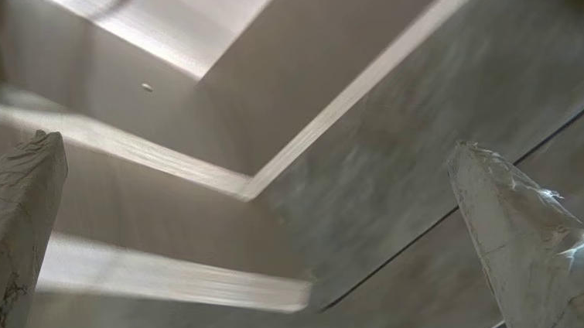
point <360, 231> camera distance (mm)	422
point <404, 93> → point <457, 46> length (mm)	55
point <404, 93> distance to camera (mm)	454
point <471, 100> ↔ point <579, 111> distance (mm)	73
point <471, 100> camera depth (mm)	417
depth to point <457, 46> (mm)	436
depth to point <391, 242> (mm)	409
